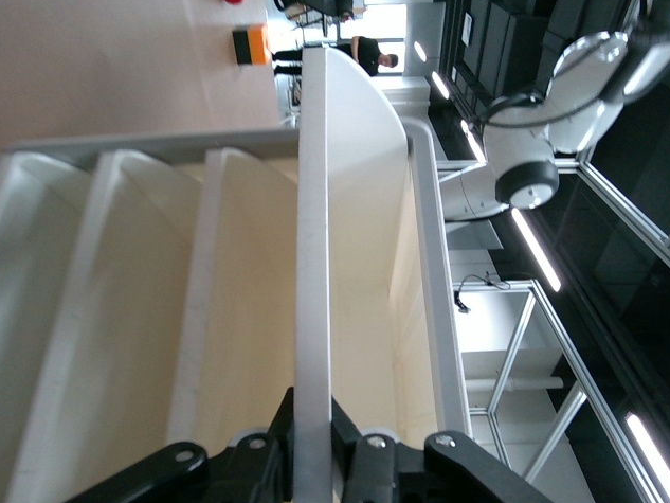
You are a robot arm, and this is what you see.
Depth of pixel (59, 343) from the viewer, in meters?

0.213 m.

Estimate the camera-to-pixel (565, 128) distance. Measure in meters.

0.570 m.

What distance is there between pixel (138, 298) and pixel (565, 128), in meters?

0.580 m.

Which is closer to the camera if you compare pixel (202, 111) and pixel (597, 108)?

Pixel (597, 108).

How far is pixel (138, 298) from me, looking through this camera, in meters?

0.271 m.

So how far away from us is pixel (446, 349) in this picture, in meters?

0.203 m.

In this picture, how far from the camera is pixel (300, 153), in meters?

0.178 m.

